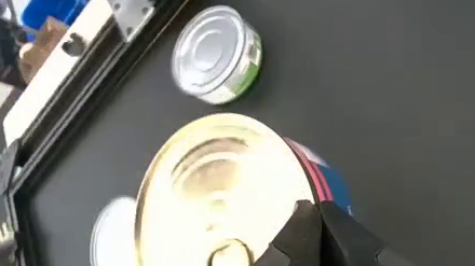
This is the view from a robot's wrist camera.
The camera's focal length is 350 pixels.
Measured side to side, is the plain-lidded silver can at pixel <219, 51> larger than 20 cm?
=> No
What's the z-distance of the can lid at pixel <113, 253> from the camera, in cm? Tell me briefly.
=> Around 32.0 cm.
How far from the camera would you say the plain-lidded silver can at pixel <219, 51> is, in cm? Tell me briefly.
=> Roughly 31.2 cm from the viewpoint.
